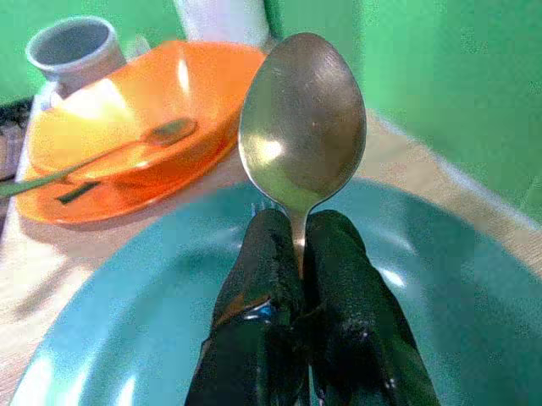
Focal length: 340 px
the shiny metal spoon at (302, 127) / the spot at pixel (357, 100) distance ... 0.019 metres
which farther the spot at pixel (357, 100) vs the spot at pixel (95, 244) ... the spot at pixel (95, 244)
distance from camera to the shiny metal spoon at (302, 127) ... 0.111 metres
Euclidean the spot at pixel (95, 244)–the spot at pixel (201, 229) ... 0.092 metres
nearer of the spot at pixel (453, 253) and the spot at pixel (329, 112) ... the spot at pixel (329, 112)
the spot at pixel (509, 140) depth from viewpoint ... 0.162 metres
